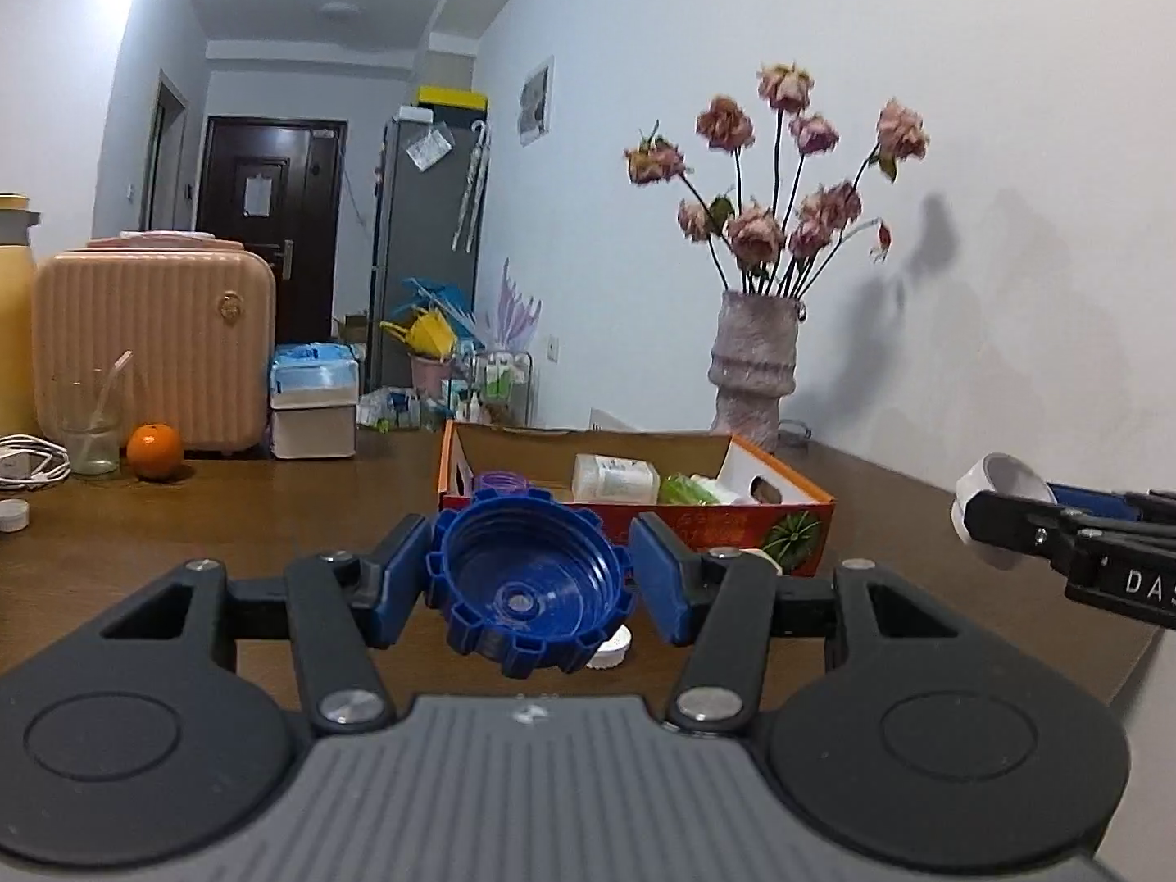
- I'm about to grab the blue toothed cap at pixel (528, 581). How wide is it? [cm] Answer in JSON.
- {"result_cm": 4.5}
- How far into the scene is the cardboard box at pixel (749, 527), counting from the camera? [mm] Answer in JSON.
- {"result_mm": 453}
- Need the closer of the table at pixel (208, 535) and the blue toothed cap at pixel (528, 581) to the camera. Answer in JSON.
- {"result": "blue toothed cap"}
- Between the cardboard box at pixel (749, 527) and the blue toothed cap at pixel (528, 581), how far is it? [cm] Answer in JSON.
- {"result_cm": 36.1}
